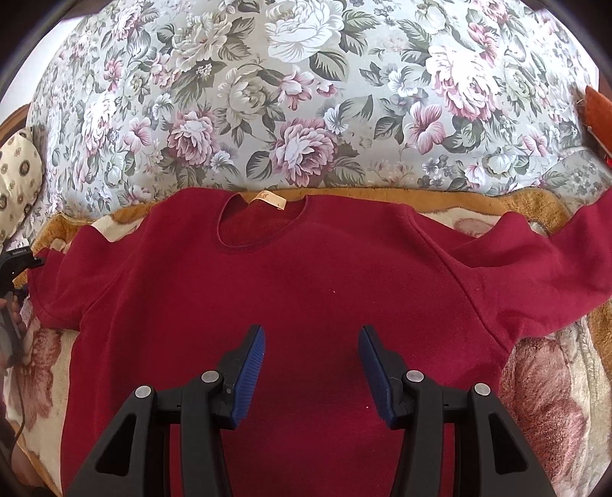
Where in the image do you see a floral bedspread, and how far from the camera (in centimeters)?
(306, 95), 22.1 centimetres

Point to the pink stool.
I can't spot any pink stool.

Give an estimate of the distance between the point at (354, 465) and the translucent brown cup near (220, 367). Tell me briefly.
This photo doesn't show any translucent brown cup.

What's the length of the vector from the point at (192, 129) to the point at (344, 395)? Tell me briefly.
Approximately 33.5 centimetres.

